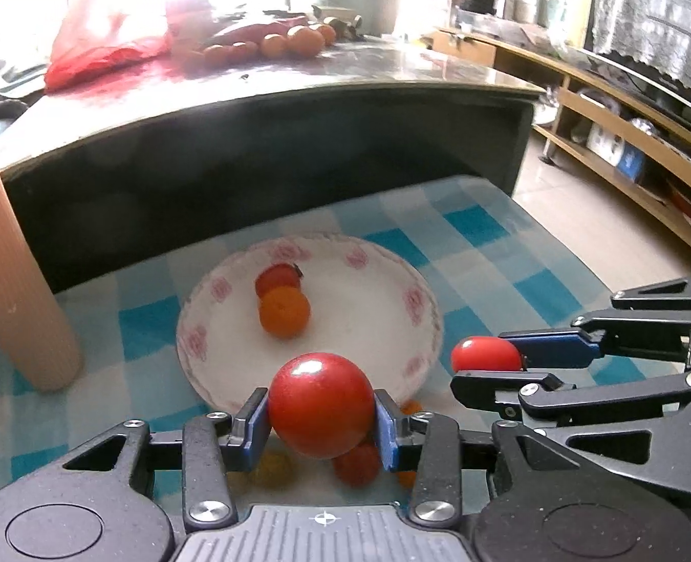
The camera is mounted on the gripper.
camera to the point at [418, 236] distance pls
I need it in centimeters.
36.5 cm.
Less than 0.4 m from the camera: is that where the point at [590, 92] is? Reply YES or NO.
NO.
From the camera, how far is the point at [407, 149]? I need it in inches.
14.9 in.
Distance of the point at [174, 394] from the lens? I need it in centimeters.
23.3 cm.
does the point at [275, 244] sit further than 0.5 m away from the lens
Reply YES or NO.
NO.
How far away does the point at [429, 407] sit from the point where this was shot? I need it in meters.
0.239 m.
